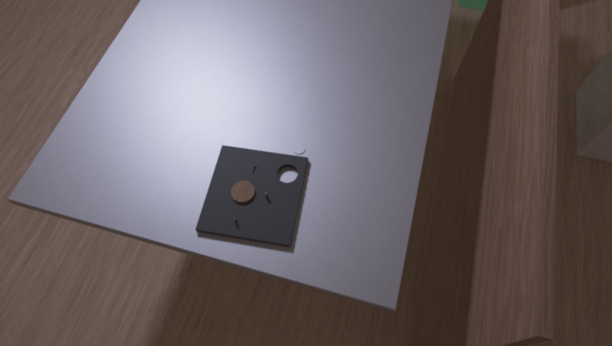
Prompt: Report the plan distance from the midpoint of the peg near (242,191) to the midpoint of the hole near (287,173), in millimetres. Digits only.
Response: 101

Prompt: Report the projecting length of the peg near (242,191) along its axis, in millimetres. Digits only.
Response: 6

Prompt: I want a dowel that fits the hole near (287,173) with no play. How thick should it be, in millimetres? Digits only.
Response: 44

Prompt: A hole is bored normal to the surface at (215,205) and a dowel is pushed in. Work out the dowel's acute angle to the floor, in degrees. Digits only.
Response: 90

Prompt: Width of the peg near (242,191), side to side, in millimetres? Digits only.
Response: 49

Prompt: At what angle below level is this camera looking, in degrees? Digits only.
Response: 62

